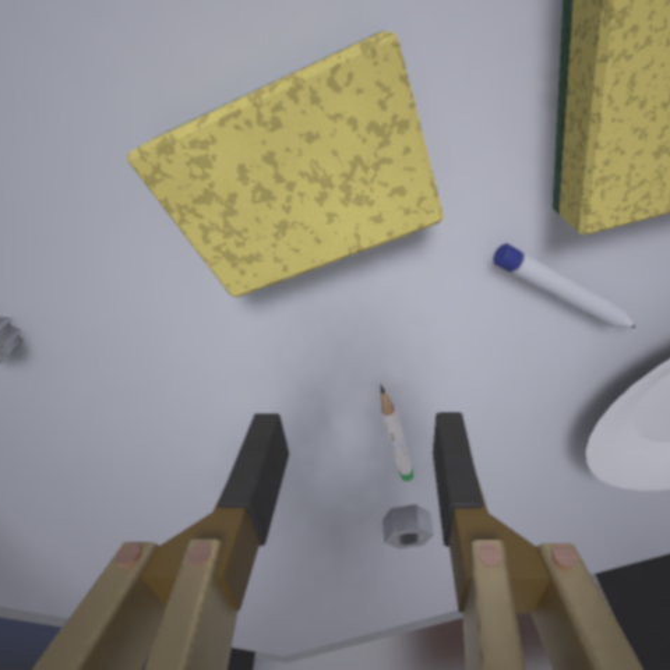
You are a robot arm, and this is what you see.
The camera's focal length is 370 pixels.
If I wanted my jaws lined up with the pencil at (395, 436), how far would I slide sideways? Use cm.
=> right: 1.5 cm
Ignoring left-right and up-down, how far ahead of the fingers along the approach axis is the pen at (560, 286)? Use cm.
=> 8.0 cm
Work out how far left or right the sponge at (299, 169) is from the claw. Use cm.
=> left: 2.0 cm
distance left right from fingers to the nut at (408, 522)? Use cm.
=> right: 2.9 cm
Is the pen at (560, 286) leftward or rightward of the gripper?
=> right
